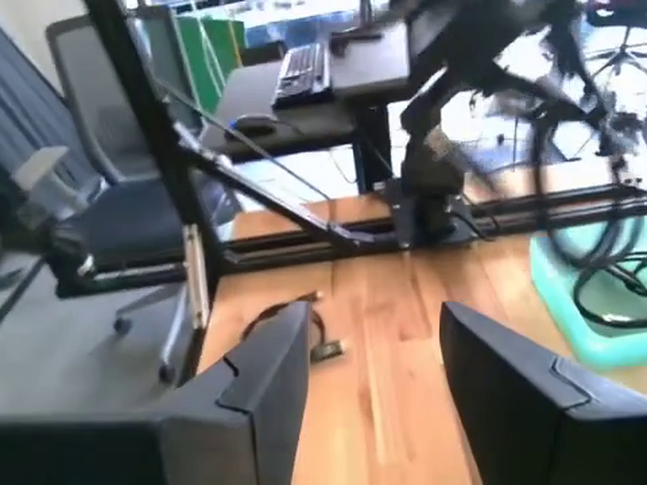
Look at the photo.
Along the camera's viewing axis, the spot at pixel <325, 135> is 978 mm out.
The spot at pixel <526, 326> is at a depth of 547 mm.
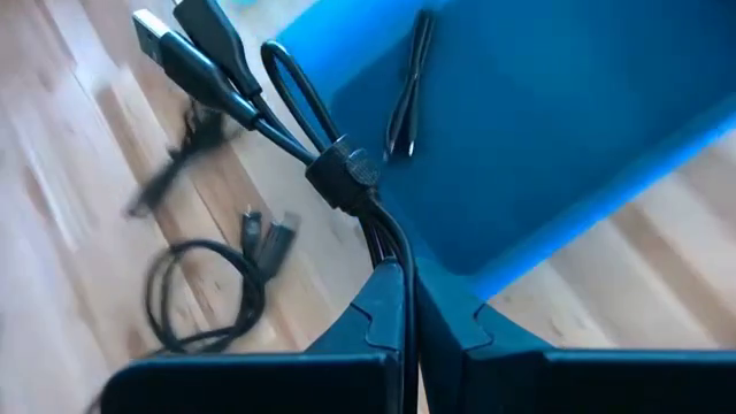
Along the camera's viewing axis, the spot at pixel <454, 369> is 63 mm out.
The spot at pixel <688, 192> is at a depth of 216 mm.
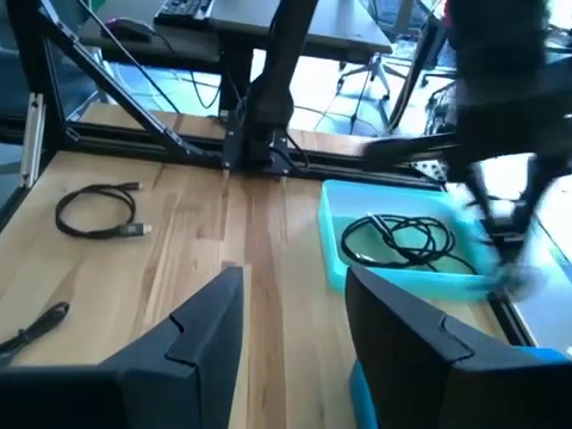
Along the camera's viewing axis, the spot at pixel <160, 101> is 877 mm out.
The spot at pixel <123, 240> is at a depth of 556 mm.
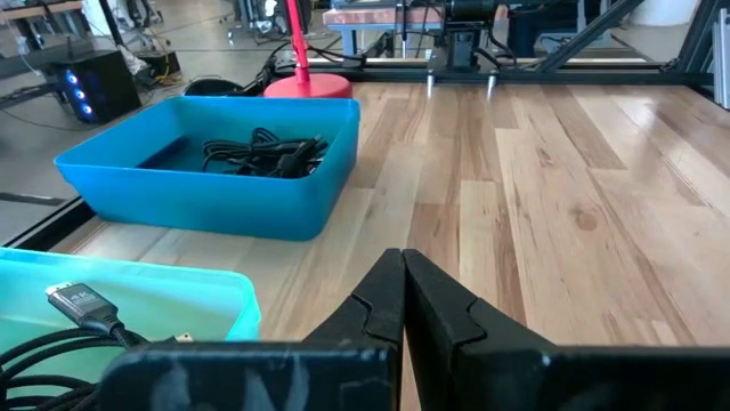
Along the camera's viewing axis, the spot at pixel <549, 147> is 451 mm out.
The spot at pixel <32, 97> is at a depth of 3180 mm.
